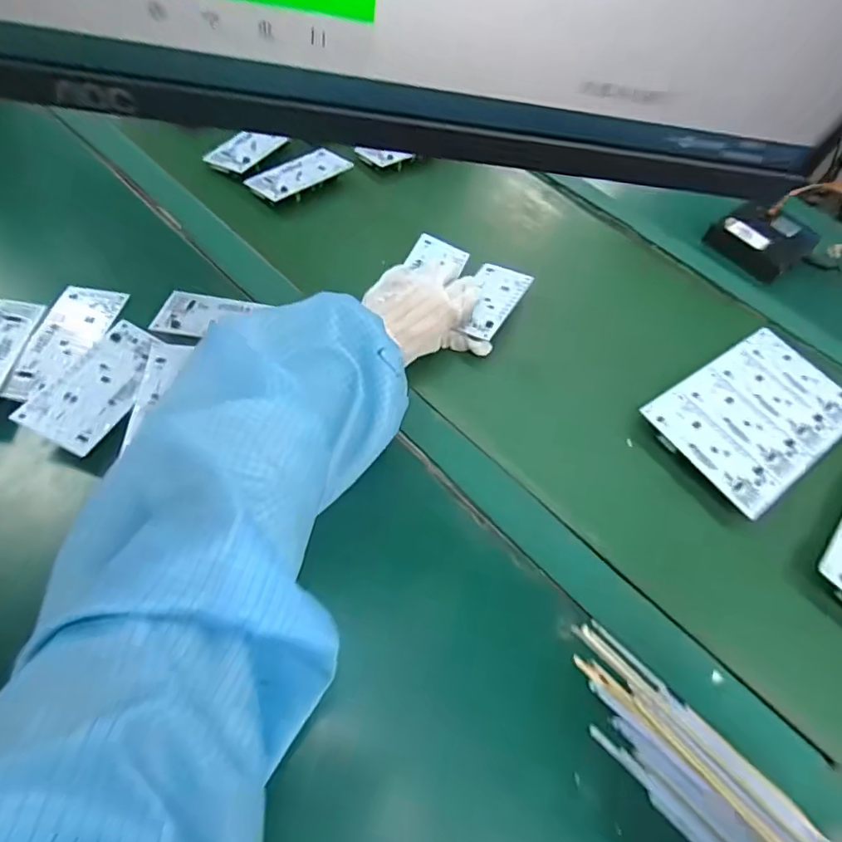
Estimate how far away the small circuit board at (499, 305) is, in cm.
52.3
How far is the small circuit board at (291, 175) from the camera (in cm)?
59.6
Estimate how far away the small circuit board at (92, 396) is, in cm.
40.4
